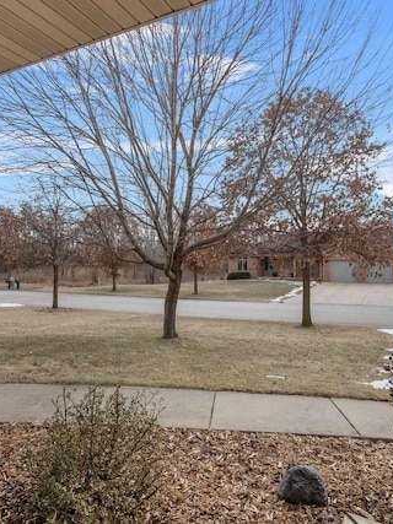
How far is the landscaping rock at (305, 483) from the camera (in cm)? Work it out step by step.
Edges: (278, 491), (327, 491)
Real size ≈ 29.5 cm
Size in pixels = 327 − 278 = 49 px
Focal length ≈ 410 px
Depth = focal length × real size / size in pixels = 410 × 29.5 / 49 = 246.8 cm
